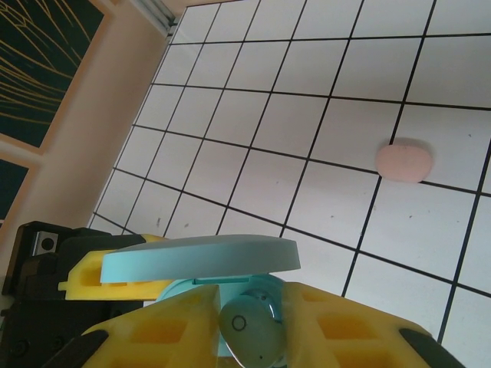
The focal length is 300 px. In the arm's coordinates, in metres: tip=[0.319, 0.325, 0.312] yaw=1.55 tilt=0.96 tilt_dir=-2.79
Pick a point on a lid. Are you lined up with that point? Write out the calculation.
Lid: pixel (219, 256)
Spot straight below the gripper: (252, 298)
Error right in the image ≈ 0.007 m (measured in the arm's xy plane; from this camera angle, the point appears left of the landing spot)
Error up in the image ≈ 0.007 m
Image right, in the arm's axes = (cos(yaw), sin(yaw)) = (cos(1.55), sin(1.55)) = (0.021, 1.000)
Image up, in the arm's axes = (-sin(yaw), cos(yaw)) = (-1.000, 0.021)
Move = error right · image right + error up · image up = 0.007 · (0.021, 1.000) + 0.007 · (-1.000, 0.021) = (-0.007, 0.007) m
Target = tip + move = (0.319, 0.325) + (-0.007, 0.007) = (0.312, 0.332) m
Length of the move = √((-0.007)² + 0.007²) = 0.010 m
Lined up (within 0.02 m)? 0.010 < 0.02, so yes
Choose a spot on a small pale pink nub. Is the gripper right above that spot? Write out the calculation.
Small pale pink nub: pixel (408, 164)
Spot straight below the gripper: (252, 298)
Error right in the image ≈ 0.066 m
Error up in the image ≈ 0.151 m
Image right, in the arm's axes = (cos(yaw), sin(yaw)) = (cos(1.55), sin(1.55)) = (0.021, 1.000)
Image up, in the arm's axes = (-sin(yaw), cos(yaw)) = (-1.000, 0.021)
Move = error right · image right + error up · image up = 0.066 · (0.021, 1.000) + 0.151 · (-1.000, 0.021) = (-0.150, 0.069) m
Target = tip + move = (0.319, 0.325) + (-0.150, 0.069) = (0.169, 0.394) m
Length of the move = √((-0.150)² + 0.069²) = 0.165 m
Lined up (within 0.02 m)? 0.165 ≥ 0.02, so no
